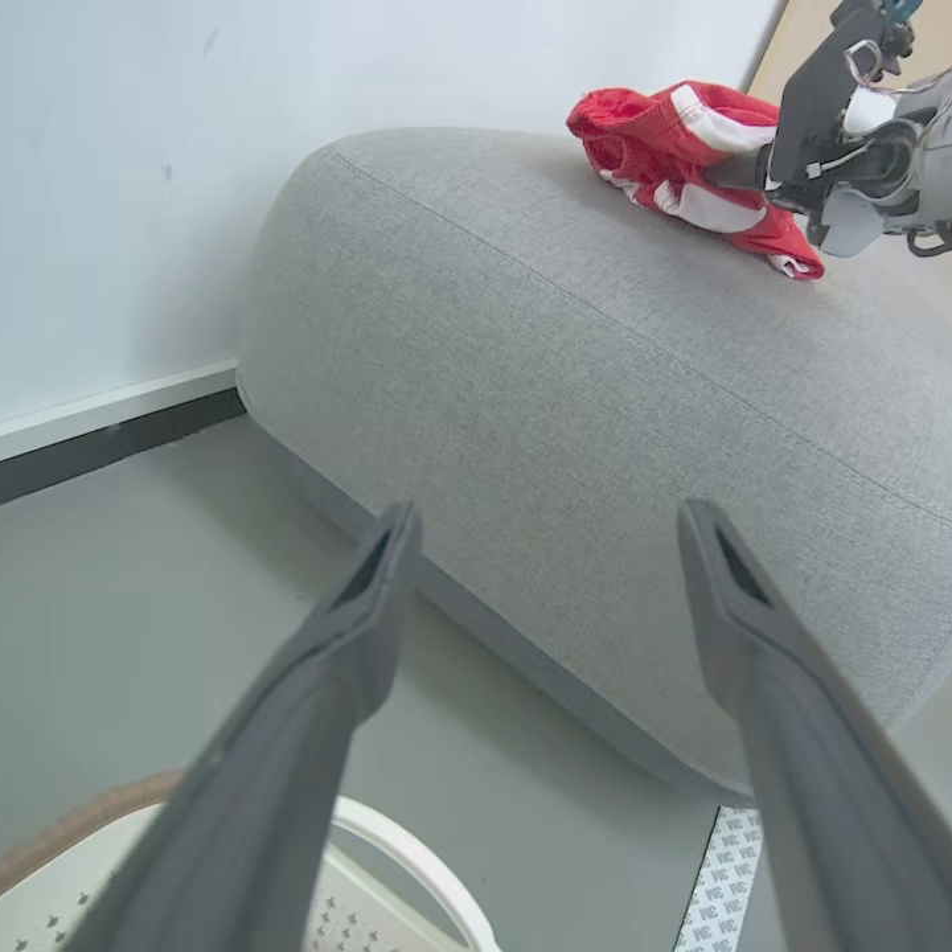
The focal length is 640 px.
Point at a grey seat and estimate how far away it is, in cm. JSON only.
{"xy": [533, 361], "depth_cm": 39.6}
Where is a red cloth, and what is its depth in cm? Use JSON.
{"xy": [668, 134], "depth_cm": 41.9}
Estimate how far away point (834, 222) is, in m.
0.379
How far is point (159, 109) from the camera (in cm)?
45.2
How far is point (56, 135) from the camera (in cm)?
40.5
